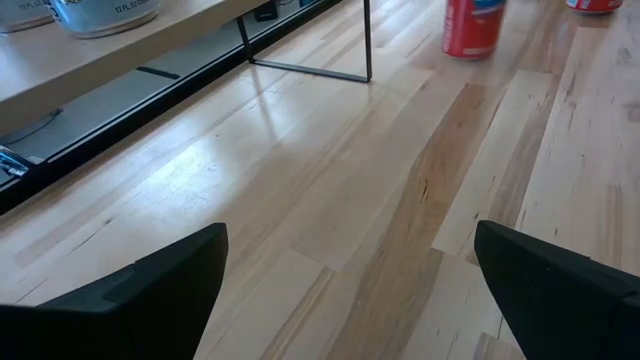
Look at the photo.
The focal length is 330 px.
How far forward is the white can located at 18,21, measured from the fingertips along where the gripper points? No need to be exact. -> 135 millimetres or so.
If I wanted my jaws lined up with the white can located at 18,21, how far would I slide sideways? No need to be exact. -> About 208 millimetres left, I think.
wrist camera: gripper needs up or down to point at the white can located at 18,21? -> Go up to aim at the white can located at 18,21.
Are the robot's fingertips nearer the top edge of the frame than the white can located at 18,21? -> No.
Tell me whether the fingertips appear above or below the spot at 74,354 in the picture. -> The fingertips appear above the spot at 74,354 in the picture.
